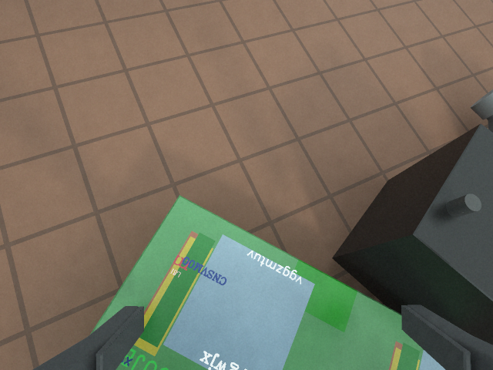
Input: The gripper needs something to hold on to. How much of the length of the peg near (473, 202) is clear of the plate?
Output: 0.01m
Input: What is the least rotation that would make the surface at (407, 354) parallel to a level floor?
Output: 0°
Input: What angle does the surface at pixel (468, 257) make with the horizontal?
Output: 0°
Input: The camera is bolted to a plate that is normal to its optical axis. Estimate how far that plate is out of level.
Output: 23°
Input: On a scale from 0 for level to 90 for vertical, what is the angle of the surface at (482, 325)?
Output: 90°
